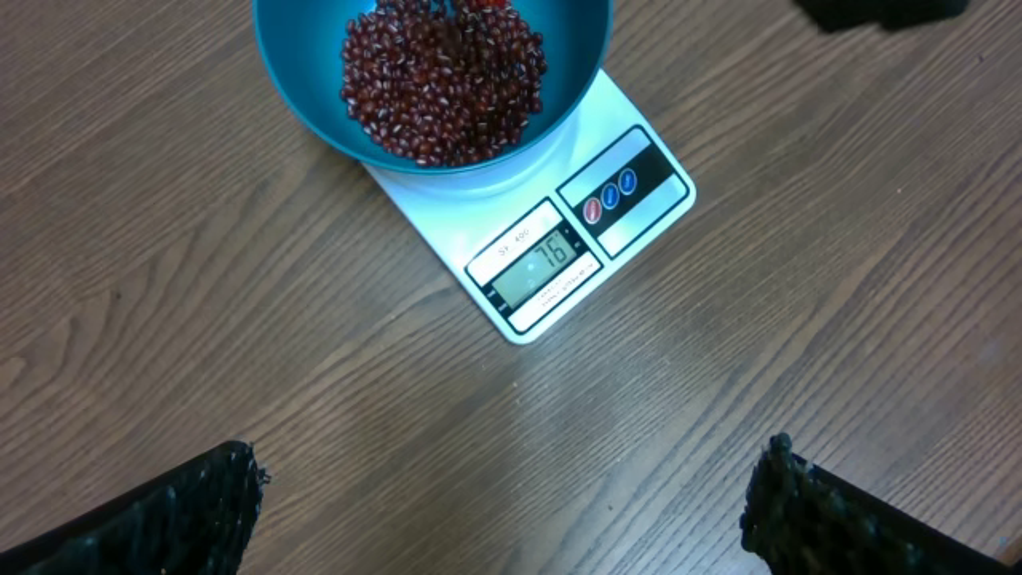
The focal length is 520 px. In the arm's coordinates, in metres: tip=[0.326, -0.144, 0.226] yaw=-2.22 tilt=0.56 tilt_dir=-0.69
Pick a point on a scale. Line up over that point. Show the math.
Scale: at (537, 222)
Going straight down, the gripper lands at: (501, 381)
Gap right in the picture: about 0.020 m
Gap up in the picture: about 0.097 m
Picture right, in the arm's axes = (cos(yaw), sin(yaw)) = (cos(-2.22), sin(-2.22)) = (-0.605, -0.797)
Picture up, in the arm's axes = (-sin(yaw), cos(yaw)) = (0.797, -0.605)
Move = gap right * picture right + gap up * picture up = 0.020 * (-0.605, -0.797) + 0.097 * (0.797, -0.605) = (0.065, -0.075) m
Goal = tip + move = (0.326, -0.144) + (0.065, -0.075) = (0.391, -0.219) m
Distance to move = sqrt(0.065^2 + (-0.075)^2) = 0.099 m
Already lined up (within 0.02 m)? 0.099 >= 0.02, so no
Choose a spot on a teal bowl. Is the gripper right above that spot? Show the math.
Teal bowl: at (299, 24)
Going straight down, the gripper lands at: (501, 381)
Gap right in the picture: about -0.105 m
Gap up in the picture: about 0.184 m
Picture right, in the arm's axes = (cos(yaw), sin(yaw)) = (cos(-2.22), sin(-2.22)) = (-0.605, -0.797)
Picture up, in the arm's axes = (-sin(yaw), cos(yaw)) = (0.797, -0.605)
Move = gap right * picture right + gap up * picture up = -0.105 * (-0.605, -0.797) + 0.184 * (0.797, -0.605) = (0.210, -0.028) m
Goal = tip + move = (0.326, -0.144) + (0.210, -0.028) = (0.536, -0.172) m
Distance to move = sqrt(0.210^2 + (-0.028)^2) = 0.212 m
Lined up (within 0.02 m)? 0.212 >= 0.02, so no
